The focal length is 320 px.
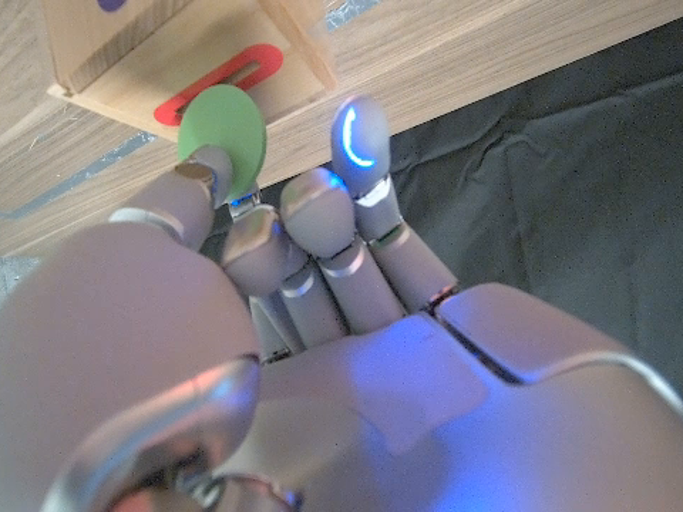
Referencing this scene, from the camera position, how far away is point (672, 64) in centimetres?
41.3

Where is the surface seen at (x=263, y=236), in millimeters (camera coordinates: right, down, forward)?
(-20, -4, 79)

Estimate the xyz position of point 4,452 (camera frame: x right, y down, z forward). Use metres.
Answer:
(-0.043, 0.023, 0.035)

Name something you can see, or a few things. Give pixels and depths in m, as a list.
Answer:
- flat round green coin (224,128): 0.117 m

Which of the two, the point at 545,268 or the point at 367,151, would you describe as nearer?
the point at 367,151

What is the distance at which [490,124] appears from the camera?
0.46m

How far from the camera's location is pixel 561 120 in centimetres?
44.0

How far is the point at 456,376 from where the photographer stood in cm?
6.6

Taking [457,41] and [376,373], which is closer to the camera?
[376,373]

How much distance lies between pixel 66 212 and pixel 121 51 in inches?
17.23

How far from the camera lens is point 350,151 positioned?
83mm

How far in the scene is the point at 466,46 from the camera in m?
0.33

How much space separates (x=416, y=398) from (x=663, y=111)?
0.53 meters

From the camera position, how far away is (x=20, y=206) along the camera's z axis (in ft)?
1.16

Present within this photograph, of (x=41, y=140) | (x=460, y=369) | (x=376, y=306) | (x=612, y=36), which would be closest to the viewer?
(x=460, y=369)

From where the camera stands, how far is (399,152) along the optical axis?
0.49 m

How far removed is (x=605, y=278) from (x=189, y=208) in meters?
0.50

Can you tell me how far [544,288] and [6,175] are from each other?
2.080ft
